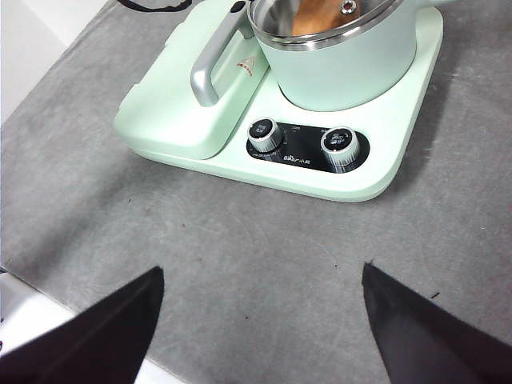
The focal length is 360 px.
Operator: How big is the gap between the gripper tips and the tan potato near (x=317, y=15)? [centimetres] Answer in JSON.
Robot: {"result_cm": 29.1}
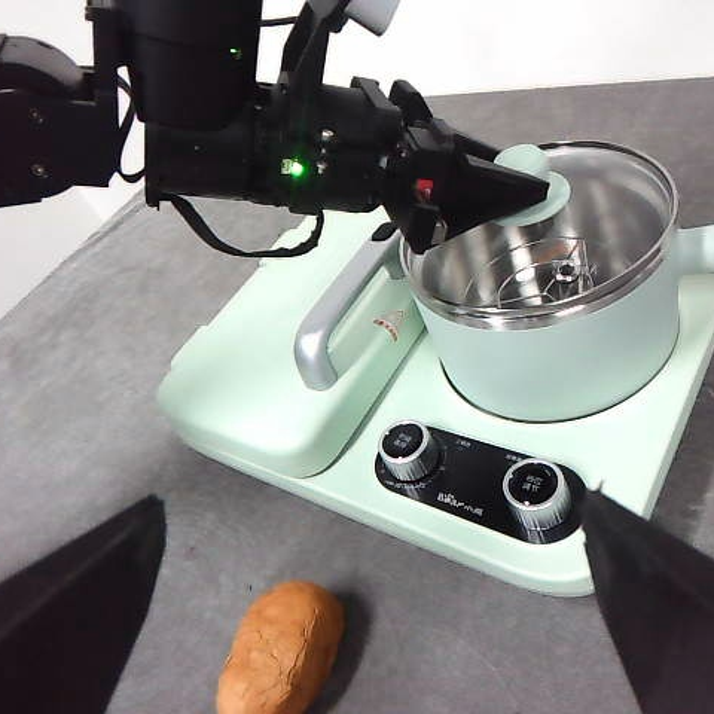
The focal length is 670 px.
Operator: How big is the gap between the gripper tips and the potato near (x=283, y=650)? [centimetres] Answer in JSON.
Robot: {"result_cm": 29.3}
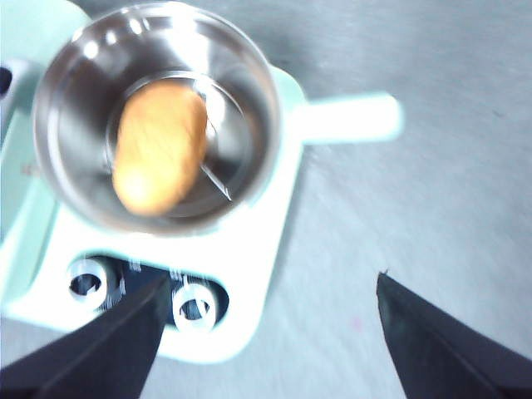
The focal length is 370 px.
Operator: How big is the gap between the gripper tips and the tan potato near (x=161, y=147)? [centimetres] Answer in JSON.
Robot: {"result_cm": 14.3}
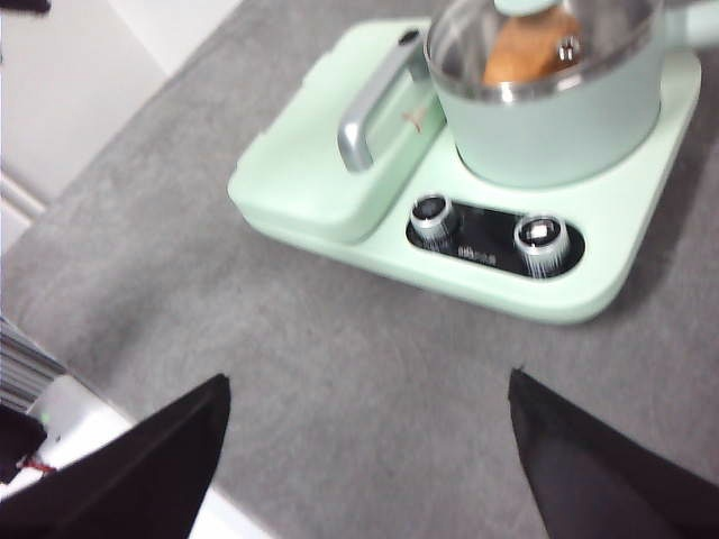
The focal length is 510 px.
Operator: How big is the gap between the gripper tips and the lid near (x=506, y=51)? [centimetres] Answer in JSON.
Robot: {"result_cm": 29.9}
